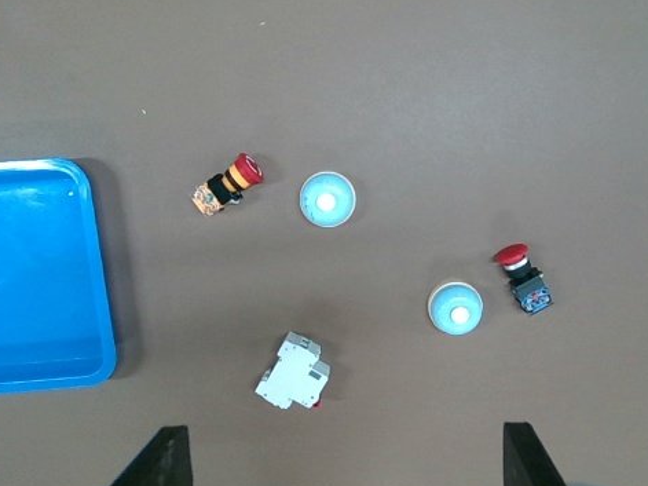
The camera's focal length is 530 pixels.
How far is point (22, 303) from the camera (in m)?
0.63
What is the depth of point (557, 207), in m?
0.63
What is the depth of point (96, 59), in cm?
59.3
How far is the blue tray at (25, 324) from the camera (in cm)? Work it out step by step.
Real size ≈ 25.9 cm
Edge pixels: (11, 163), (28, 389)
Size in the image = √((28 - 11)² + (389 - 163)²) = 227 px
Depth = focal length · real size / size in the image = 530 · 25.9 / 227 = 60.5 cm
